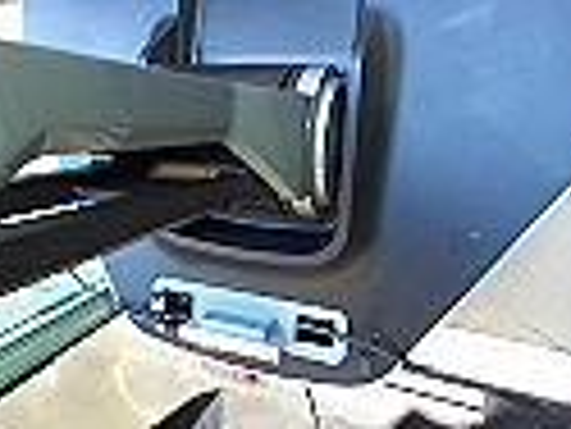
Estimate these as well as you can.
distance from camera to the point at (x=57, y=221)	6.2 in
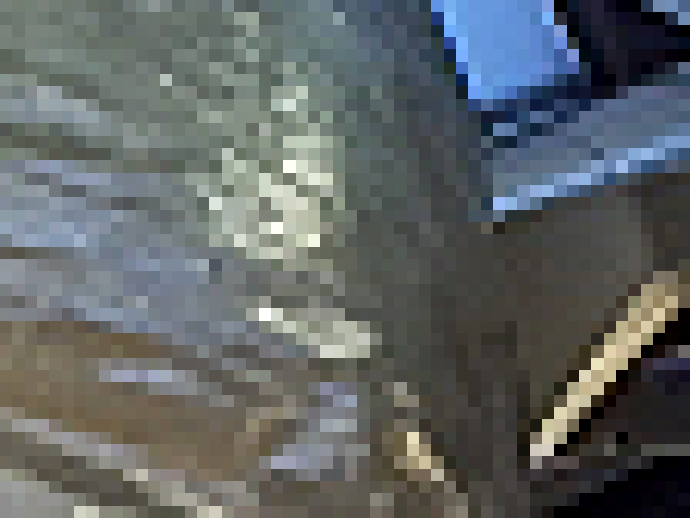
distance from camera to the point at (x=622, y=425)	12.3 in
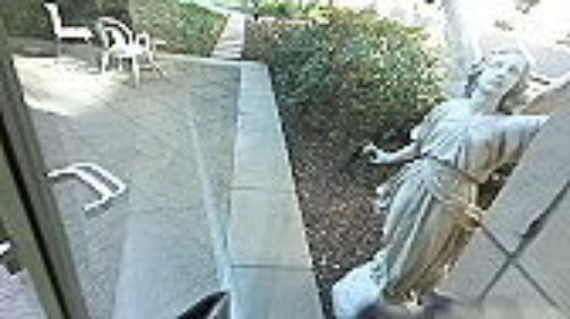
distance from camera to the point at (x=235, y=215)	71.4 in
